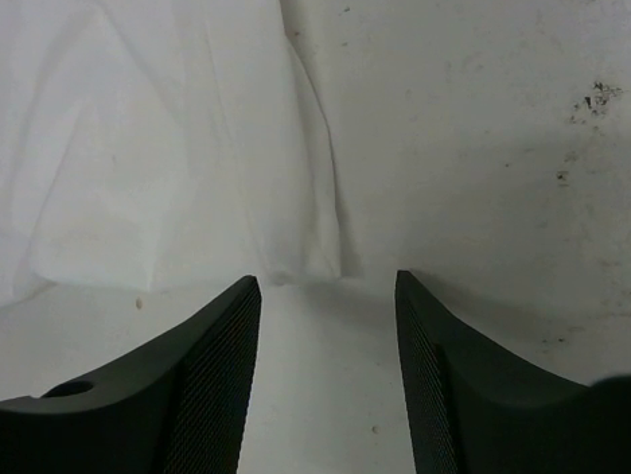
What's the camera's distance to the surface at (x=257, y=181)? approximately 17.5 cm
depth of the surface at (x=515, y=61) approximately 11.9 cm
how much further is the surface at (x=460, y=252) than the surface at (x=147, y=457) from the cam approximately 6.7 cm
At what distance from the camera does the surface at (x=361, y=360) appear? approximately 16.7 cm
The surface at (x=307, y=364) is how far from the camera? approximately 18.2 cm
The surface at (x=113, y=108) — depth? approximately 22.0 cm
How far is the surface at (x=257, y=181) from the surface at (x=147, y=457)? approximately 11.4 cm
